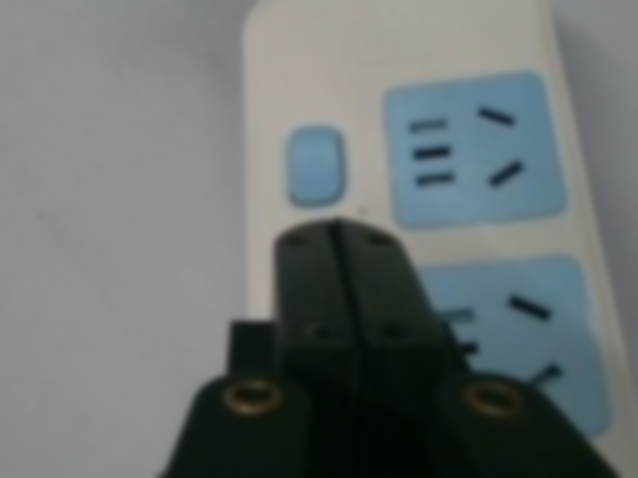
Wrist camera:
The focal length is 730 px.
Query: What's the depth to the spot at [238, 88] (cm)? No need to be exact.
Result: 20 centimetres
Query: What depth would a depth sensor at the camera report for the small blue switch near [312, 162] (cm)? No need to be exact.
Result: 16 centimetres
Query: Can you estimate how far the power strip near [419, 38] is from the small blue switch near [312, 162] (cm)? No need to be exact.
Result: 4 centimetres
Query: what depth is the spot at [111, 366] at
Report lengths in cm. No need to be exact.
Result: 18 centimetres
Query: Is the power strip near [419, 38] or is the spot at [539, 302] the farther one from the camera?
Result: the power strip near [419, 38]
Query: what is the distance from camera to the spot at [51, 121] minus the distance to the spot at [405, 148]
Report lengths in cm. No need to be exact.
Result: 5 centimetres
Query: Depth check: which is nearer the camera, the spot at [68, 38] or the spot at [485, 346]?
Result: the spot at [485, 346]
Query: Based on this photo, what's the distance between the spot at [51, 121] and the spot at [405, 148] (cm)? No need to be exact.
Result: 11 centimetres
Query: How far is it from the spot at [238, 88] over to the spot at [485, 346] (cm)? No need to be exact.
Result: 10 centimetres
